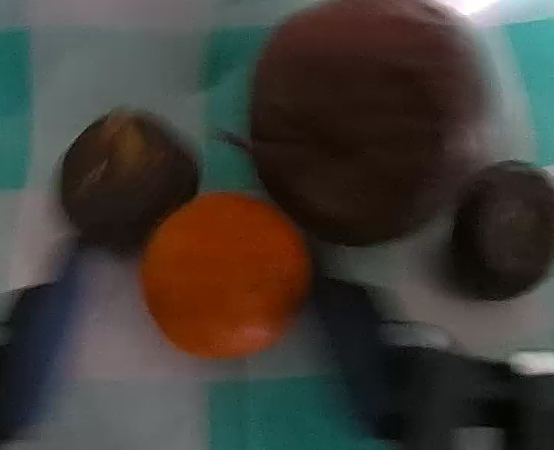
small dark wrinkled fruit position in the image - (125,176)
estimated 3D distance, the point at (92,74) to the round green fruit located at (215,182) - not in this picture
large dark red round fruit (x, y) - (370,118)
